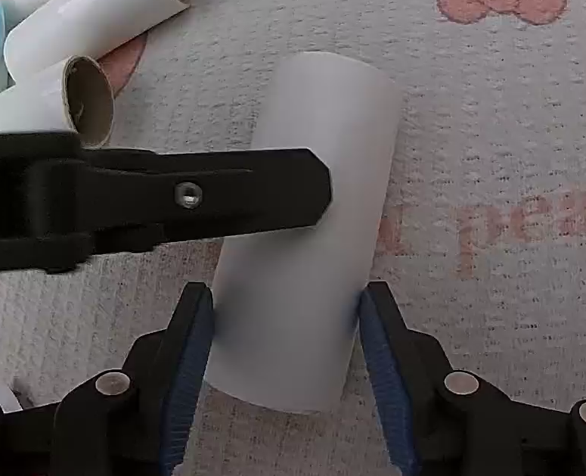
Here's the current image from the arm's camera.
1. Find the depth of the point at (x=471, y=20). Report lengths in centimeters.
About 13.3 cm
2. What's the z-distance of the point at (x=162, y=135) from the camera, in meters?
About 0.182 m
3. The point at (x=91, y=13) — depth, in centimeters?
About 17.5 cm
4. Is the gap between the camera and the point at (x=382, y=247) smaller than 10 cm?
No
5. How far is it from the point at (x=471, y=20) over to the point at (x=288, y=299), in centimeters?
About 10.6 cm
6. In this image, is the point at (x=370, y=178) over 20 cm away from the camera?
No
